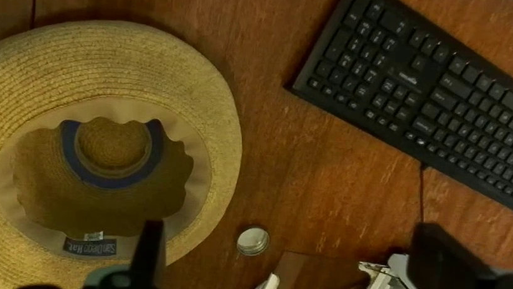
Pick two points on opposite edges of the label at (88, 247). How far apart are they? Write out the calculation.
True span ≈ 5.6 cm
Edge pixels: (63, 247), (117, 248)
Span in the image = √((117 - 63)² + (248 - 247)²) = 54 px
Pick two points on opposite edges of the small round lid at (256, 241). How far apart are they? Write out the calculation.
True span ≈ 4.4 cm
Edge pixels: (236, 241), (269, 241)
Span in the image = 269 - 236 = 33 px
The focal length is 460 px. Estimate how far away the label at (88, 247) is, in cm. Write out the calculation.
Distance = focal length · true span / span in the image = 460 · 5.6 / 54 = 47.7 cm
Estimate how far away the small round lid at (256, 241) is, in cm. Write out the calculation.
Distance = focal length · true span / span in the image = 460 · 4.4 / 33 = 61.3 cm
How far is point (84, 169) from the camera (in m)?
0.522
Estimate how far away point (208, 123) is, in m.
0.438
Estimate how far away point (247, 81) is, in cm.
51.4
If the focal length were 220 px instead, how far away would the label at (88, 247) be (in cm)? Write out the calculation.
Distance = focal length · true span / span in the image = 220 · 5.6 / 54 = 22.8 cm
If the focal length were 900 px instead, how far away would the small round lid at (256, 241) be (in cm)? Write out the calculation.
Distance = focal length · true span / span in the image = 900 · 4.4 / 33 = 120.0 cm
